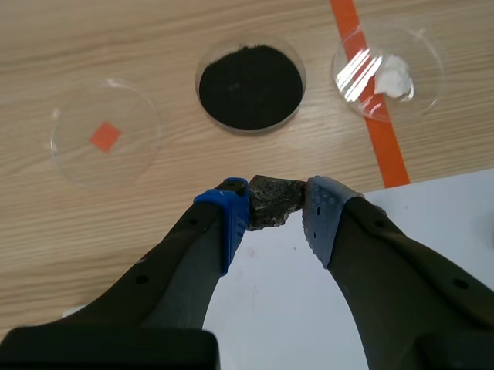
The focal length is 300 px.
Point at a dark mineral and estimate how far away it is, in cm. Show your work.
Location: (272, 202)
Endpoints: (249, 203), (303, 203)
Apparent size = 303 − 249 = 54 px
True size ≈ 2.4 cm
Distance from the camera = focal length × true size / apparent size = 300 × 2.4 / 54 = 13.3 cm
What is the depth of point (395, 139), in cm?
23.9
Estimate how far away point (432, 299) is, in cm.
6.8
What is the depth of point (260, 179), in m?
0.141
